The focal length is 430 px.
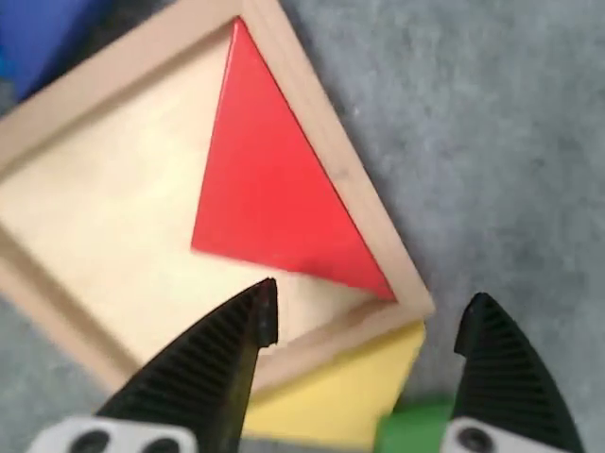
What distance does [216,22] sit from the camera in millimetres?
110

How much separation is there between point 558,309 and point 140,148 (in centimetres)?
16.7

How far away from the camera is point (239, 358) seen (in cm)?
9.7

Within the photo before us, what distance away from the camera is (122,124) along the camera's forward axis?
0.126 meters

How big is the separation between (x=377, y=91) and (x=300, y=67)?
0.088ft

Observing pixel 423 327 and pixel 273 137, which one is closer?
pixel 273 137

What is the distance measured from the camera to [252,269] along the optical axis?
150 mm

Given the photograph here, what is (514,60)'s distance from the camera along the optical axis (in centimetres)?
12.7

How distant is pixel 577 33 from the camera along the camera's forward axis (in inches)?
4.90

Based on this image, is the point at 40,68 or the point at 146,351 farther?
the point at 146,351

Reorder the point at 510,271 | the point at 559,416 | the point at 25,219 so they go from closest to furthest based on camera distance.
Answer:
the point at 559,416 < the point at 25,219 < the point at 510,271

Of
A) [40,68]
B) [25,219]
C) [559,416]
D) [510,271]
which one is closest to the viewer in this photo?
[559,416]

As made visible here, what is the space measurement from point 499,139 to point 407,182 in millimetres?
31

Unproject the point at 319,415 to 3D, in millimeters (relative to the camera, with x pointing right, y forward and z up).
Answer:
(9, 173, -78)

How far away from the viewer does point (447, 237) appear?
15.3 cm

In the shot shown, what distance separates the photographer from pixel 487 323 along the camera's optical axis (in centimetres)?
10.6

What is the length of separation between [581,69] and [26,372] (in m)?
0.221

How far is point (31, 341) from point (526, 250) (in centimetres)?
18.6

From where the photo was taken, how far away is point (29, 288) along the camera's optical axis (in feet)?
0.462

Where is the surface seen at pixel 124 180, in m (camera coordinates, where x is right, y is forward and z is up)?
(-0.054, 0.134, 0.013)

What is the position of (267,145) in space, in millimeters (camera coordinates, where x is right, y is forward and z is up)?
(-9, 127, 23)

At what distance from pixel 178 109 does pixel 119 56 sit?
0.020m

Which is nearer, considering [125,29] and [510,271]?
[125,29]
